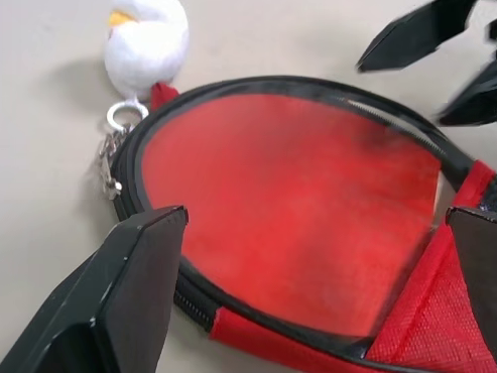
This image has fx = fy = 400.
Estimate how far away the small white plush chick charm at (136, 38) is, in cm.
20.5
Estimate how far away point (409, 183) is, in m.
0.214
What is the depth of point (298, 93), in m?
0.248
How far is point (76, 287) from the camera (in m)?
0.064
